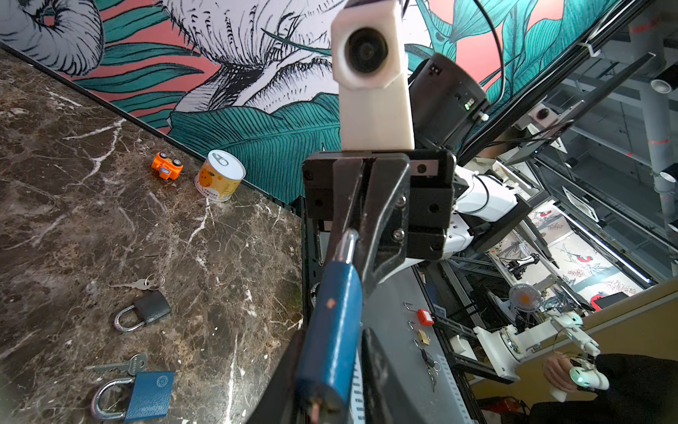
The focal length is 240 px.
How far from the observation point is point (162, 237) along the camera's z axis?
14.09 inches

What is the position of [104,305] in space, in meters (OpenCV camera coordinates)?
(-0.255, 0.106, 0.267)

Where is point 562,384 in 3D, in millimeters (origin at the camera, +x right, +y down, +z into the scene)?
(651, 474, 670)

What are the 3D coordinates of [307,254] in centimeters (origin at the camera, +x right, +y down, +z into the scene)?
(-5.6, 10.8, 55.3)

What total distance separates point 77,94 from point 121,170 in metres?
0.170

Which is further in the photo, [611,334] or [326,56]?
[611,334]

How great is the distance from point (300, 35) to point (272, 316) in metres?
0.499

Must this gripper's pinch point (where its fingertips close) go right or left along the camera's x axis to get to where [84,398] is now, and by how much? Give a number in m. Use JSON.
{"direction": "left", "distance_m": 0.225}

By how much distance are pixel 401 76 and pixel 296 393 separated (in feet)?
0.458

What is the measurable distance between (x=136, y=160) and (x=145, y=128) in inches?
4.97

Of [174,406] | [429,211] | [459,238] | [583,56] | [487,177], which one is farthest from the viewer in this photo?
[583,56]

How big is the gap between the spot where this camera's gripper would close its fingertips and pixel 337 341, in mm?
31

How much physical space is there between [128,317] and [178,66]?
445 millimetres

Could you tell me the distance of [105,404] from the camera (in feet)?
0.732

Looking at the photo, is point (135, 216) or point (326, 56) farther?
point (326, 56)

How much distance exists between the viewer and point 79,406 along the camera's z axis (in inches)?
8.39

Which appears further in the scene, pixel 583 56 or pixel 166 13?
pixel 583 56

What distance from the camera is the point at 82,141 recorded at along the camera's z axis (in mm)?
367

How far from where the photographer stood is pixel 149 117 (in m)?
0.534

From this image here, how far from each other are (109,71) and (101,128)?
160mm

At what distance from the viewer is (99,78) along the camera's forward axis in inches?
18.92

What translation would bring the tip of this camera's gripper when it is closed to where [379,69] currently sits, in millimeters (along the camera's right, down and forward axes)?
(25, -115, 27)

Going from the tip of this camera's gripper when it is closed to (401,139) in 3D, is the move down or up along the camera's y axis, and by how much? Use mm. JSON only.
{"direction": "up", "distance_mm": 92}

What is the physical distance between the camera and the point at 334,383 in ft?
0.197

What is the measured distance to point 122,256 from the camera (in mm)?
308

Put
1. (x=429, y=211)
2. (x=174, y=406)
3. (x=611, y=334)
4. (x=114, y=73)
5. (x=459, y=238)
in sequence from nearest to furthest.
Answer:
1. (x=429, y=211)
2. (x=174, y=406)
3. (x=459, y=238)
4. (x=114, y=73)
5. (x=611, y=334)

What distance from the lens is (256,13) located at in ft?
1.476
